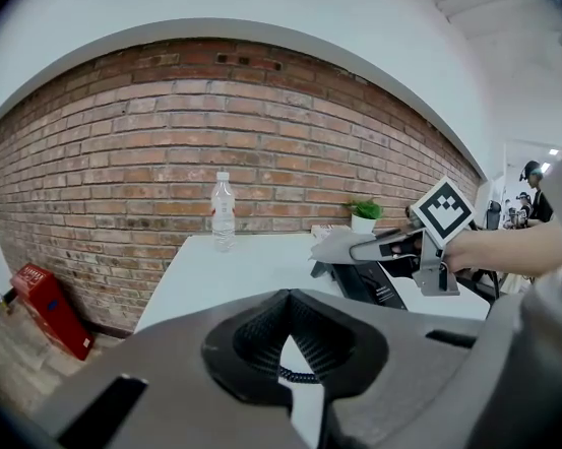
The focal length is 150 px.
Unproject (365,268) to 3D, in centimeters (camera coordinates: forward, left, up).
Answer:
(28.3, -17.0, -9.2)

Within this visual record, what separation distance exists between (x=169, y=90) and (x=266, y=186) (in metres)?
0.481

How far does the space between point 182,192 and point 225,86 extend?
1.259 ft

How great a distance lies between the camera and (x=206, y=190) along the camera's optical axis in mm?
485

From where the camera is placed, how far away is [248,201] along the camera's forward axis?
53.5 cm

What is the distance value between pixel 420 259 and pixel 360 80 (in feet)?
2.450

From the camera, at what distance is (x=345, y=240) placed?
0.275 m

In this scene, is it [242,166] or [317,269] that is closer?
[317,269]

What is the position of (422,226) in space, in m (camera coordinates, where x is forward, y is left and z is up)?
(0.158, -0.185, -0.005)

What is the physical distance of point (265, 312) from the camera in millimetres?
81

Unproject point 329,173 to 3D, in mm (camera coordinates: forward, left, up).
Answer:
(575, -195, 205)

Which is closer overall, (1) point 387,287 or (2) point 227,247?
(1) point 387,287

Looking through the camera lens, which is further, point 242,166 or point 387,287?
point 242,166

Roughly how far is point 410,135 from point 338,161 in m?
0.532

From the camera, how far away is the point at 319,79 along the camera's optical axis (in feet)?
1.419

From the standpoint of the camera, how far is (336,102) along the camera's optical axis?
1.570 ft

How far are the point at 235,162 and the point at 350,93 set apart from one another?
1.800 ft

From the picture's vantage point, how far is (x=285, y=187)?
55.0cm

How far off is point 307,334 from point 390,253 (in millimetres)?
183

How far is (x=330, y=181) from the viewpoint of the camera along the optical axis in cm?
58.8

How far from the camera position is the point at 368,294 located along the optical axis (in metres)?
0.242

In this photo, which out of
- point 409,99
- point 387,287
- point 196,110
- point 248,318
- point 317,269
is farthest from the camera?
point 409,99

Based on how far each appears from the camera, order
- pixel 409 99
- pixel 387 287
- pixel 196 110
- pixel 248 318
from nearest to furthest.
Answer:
pixel 248 318 → pixel 387 287 → pixel 196 110 → pixel 409 99
